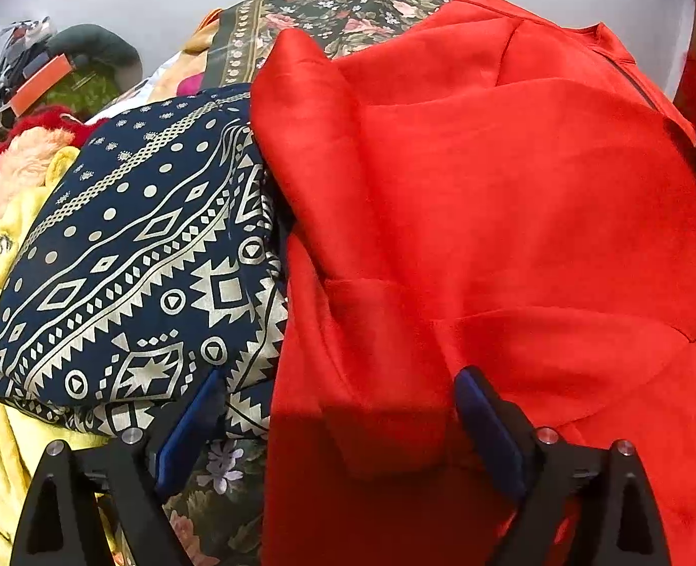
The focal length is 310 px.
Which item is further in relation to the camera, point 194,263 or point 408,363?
point 194,263

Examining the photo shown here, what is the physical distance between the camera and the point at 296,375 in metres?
0.090

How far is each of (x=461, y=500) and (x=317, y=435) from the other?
5.3cm

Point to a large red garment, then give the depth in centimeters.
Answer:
[490, 204], 12.1 centimeters

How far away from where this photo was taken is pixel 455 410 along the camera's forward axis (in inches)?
3.78

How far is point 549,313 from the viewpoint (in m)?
0.095

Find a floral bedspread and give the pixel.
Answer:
[338,6]

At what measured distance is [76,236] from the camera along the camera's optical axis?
11.4 centimetres

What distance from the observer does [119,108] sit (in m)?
0.414

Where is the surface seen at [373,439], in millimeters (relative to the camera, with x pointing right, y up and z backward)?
(7, -43, -79)

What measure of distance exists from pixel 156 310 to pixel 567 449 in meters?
0.151

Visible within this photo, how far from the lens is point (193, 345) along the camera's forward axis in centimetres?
10.7

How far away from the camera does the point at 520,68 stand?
0.470ft

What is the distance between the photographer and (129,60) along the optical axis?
88.9cm

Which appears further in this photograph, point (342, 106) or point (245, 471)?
point (342, 106)

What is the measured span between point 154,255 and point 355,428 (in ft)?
0.376

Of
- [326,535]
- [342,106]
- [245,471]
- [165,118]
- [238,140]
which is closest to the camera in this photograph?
[326,535]

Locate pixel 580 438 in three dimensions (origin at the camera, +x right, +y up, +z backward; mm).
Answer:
(80, -53, -74)

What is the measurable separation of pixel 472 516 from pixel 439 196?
12.5cm
